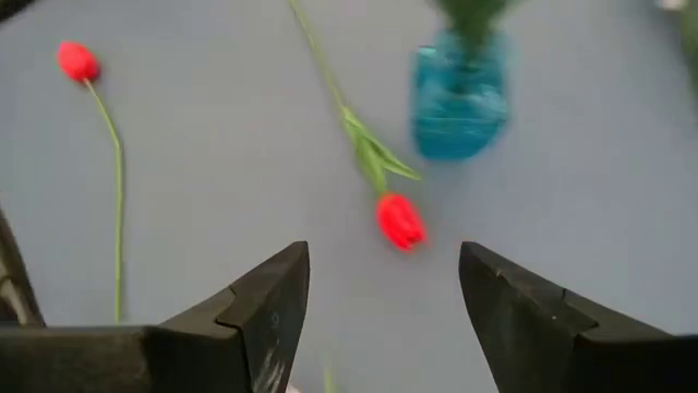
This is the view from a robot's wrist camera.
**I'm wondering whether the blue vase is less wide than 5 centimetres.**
no

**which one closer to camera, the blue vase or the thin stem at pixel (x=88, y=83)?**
the blue vase

